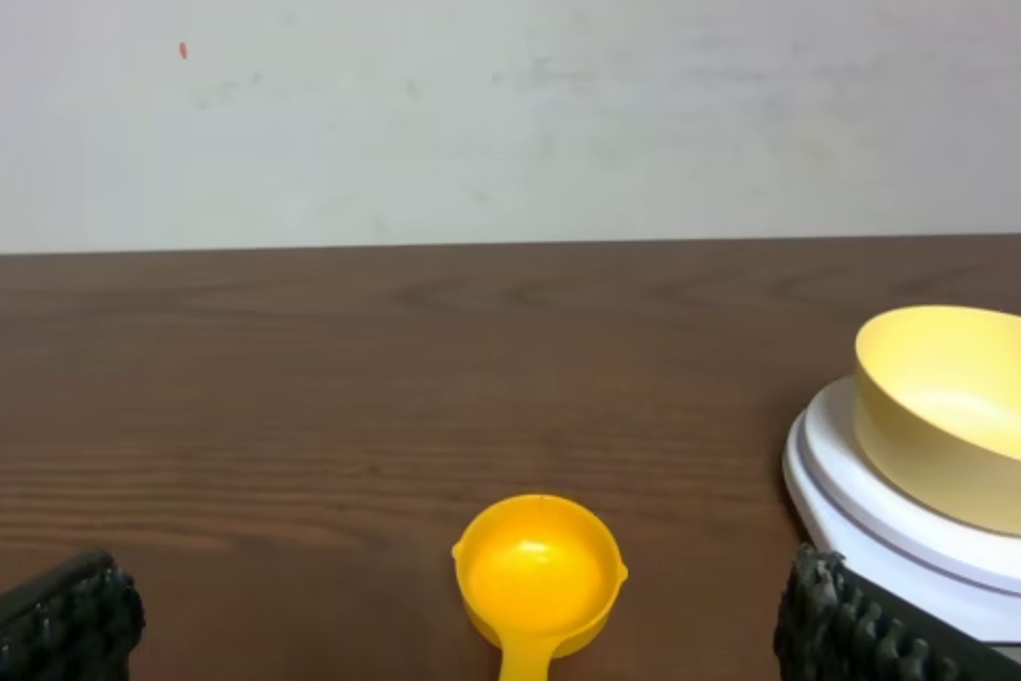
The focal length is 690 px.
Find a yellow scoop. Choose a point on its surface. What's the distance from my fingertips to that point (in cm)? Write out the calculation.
Where the fingertips would meet: at (456, 599), depth ≈ 9.5 cm
Yellow scoop: at (540, 569), depth ≈ 29.0 cm
Forward = object depth - fingertip depth = 29.0 - 9.5 = 19.5 cm
Right of the fingertips ≈ 3.3 cm
Down from the fingertips ≈ 5.6 cm
Distance = sqrt(forward^2 + right^2 + down^2) = sqrt(19.5^2 + 3.3^2 + 5.6^2) = 20.6 cm
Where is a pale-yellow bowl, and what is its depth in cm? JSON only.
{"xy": [996, 396], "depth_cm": 32.6}
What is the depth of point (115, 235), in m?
0.596
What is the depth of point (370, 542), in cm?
32.3
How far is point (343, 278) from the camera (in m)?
0.558
